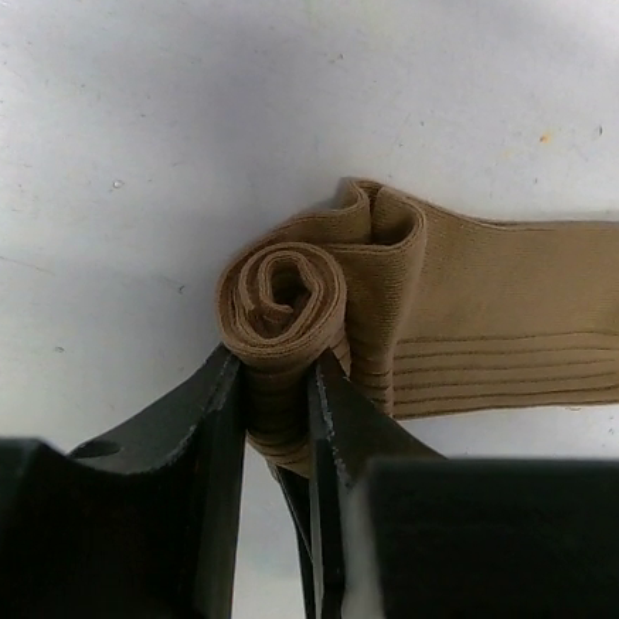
Q: Compute the distance between the fingertips and the tight roll at (x=285, y=293).
1: 1.5 cm 2: 2.9 cm 3: 10.3 cm 4: 5.4 cm
A: 1: 1.5 cm
Q: How far should the hand move laterally to line up with the tan sock at (x=531, y=315)?
1: 8.9 cm to the left 2: 8.9 cm to the right
A: 2: 8.9 cm to the right
Q: how far forward must the claw go to be level with the tan sock at (x=531, y=315)
1: 2.6 cm 2: 3.8 cm
A: 2: 3.8 cm
